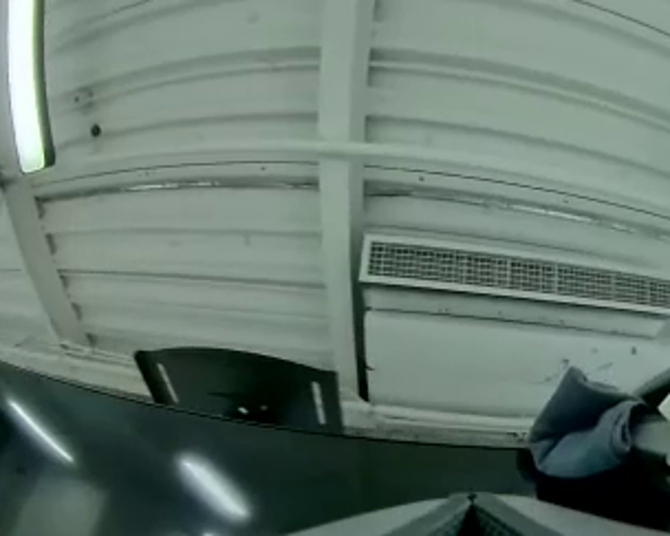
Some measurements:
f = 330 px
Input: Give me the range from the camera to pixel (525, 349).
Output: 106 cm.
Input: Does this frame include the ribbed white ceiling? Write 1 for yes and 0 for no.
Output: 1
